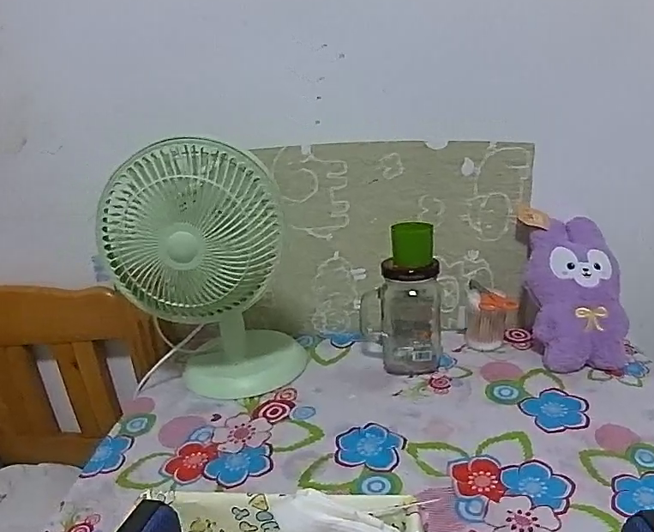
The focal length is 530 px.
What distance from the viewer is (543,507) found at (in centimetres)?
40.3

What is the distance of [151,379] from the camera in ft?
2.33

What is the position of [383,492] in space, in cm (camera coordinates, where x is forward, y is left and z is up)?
(45.2, -5.0, -20.8)

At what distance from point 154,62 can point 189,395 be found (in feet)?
1.58

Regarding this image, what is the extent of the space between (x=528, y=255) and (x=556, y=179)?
122mm

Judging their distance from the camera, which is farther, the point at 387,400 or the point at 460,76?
the point at 460,76

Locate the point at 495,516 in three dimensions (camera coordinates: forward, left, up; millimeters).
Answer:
(401, -143, -214)

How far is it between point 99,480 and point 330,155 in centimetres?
51.3

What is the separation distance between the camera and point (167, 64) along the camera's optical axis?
71.7cm

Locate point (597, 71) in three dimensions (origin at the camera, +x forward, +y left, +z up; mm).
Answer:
(656, -373, 297)

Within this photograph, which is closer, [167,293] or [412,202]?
[167,293]

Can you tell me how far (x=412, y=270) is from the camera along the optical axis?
0.63 meters

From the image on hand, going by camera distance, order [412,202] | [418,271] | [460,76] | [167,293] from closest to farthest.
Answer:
[167,293], [418,271], [460,76], [412,202]

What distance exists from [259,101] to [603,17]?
507mm

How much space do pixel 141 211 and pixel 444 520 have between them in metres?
0.43

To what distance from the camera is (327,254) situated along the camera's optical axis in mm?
780

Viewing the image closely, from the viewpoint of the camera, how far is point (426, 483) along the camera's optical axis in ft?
1.50

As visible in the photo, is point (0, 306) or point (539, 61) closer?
point (539, 61)

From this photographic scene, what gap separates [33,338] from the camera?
829 mm

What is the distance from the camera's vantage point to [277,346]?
2.378 ft

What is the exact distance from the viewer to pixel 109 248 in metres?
0.57

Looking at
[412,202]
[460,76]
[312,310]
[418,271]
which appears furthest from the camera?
[312,310]

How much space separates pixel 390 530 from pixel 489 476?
7.96 inches
